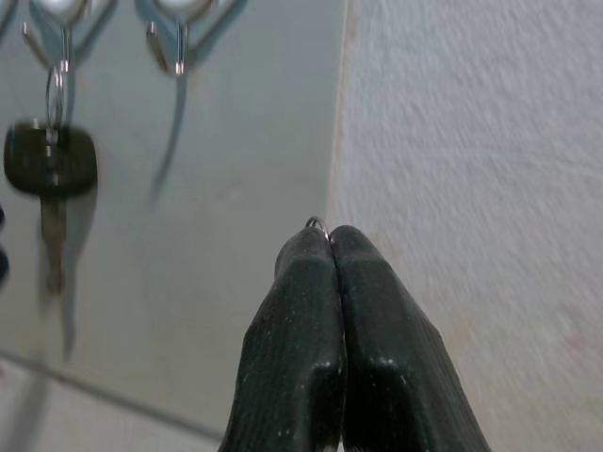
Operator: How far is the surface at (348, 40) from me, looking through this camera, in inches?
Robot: 5.5 in
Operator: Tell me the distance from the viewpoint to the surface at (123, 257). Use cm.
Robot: 19.1 cm
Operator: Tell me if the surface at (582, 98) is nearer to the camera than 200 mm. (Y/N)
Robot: Y
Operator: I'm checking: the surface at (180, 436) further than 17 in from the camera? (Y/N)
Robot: N
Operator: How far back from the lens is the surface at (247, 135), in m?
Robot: 0.156 m
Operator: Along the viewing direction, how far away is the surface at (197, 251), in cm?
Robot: 17.5 cm
